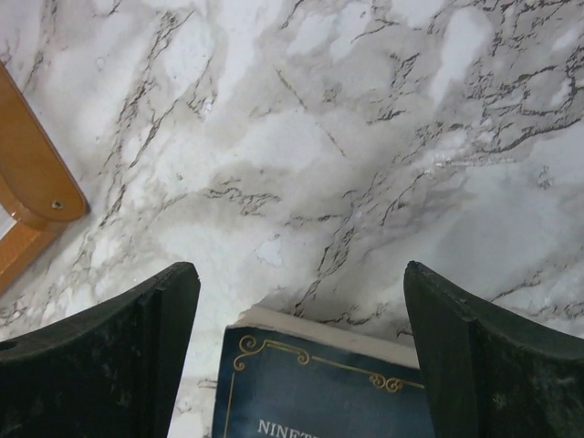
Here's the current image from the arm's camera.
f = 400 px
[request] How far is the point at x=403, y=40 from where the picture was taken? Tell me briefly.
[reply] About 17.1 centimeters.
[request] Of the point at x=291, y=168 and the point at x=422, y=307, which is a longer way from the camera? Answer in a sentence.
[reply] The point at x=291, y=168 is farther.
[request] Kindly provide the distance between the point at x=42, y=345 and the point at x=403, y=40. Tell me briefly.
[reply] Just about 17.0 centimeters.
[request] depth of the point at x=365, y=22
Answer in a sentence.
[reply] That's 17.7 centimeters.
